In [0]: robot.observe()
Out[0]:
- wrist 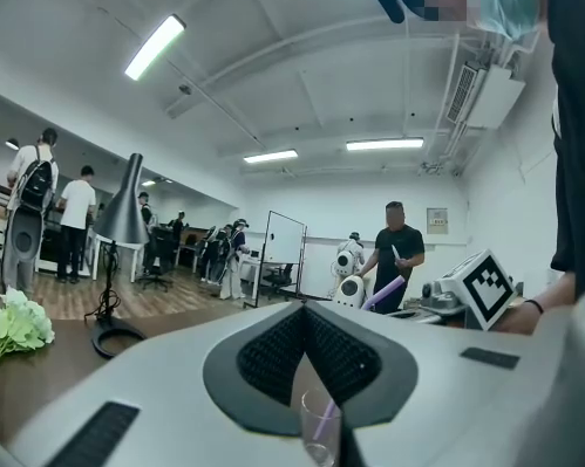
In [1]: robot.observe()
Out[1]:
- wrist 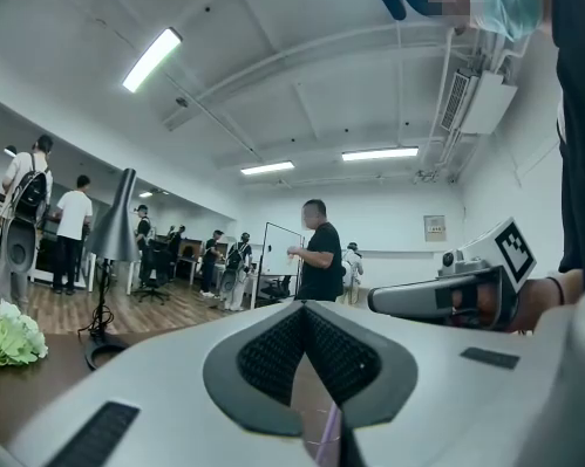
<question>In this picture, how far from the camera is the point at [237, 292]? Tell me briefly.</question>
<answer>3.23m, roughly.</answer>
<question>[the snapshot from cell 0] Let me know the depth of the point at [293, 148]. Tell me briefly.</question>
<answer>Approximately 3.57m.</answer>
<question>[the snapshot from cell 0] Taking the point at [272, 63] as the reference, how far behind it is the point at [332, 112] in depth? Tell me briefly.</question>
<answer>0.81m behind.</answer>
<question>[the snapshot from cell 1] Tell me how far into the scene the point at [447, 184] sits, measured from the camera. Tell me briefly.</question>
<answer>Maybe 3.07m.</answer>
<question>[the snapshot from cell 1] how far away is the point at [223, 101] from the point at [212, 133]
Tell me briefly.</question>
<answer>About 1.09m, straight-line.</answer>
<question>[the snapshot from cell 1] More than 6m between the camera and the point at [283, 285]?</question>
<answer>no</answer>
